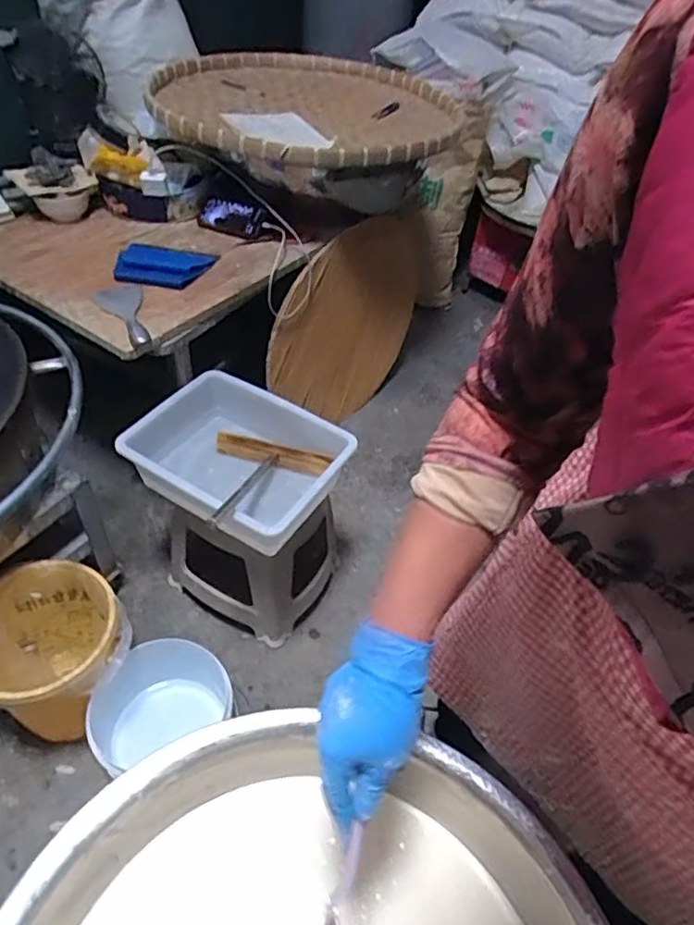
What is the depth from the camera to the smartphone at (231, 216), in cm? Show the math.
Edges: (200, 210), (262, 225)
Physical size across the line of sight ≈ 14.6 cm
Size in pixels = √((262 − 200)² + (225 − 210)²) = 64 px
Focal length ≈ 610 px
Depth = focal length × physical size / size in pixels = 610 × 14.6 / 64 = 139.2 cm
